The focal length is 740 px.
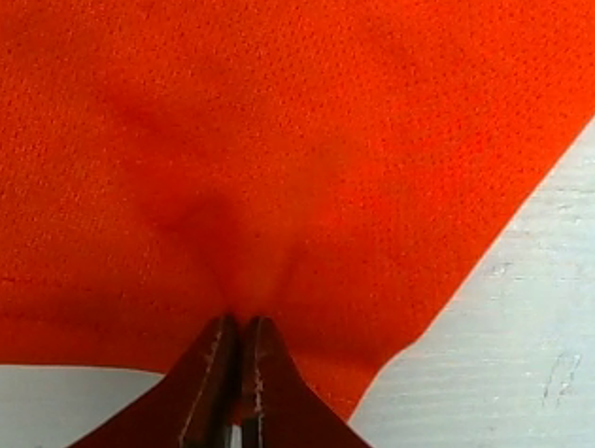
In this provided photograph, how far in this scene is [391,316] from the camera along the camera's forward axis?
0.148 metres

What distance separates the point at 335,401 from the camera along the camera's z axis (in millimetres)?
154

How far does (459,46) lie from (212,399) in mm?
75

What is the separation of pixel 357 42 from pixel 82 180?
55 mm

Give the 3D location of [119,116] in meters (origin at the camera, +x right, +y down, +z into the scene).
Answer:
(-0.032, -0.019, 0.131)

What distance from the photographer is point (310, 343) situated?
5.84 inches

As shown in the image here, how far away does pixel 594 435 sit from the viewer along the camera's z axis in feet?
0.536

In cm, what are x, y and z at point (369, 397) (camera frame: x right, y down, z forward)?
(1.5, 3.7, 15.7)

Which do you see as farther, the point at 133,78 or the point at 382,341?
the point at 382,341

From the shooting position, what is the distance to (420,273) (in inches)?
5.72

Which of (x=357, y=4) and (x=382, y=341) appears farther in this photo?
(x=382, y=341)

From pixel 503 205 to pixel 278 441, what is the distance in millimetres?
77

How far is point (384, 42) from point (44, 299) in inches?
3.12

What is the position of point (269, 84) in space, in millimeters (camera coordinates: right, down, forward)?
(-5, -24, 131)

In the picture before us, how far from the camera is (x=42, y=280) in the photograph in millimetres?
138

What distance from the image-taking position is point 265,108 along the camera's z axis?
13.2 cm

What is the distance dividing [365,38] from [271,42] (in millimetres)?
17

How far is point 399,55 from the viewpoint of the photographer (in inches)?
5.22

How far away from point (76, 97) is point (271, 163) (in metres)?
0.036

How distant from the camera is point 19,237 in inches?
5.31
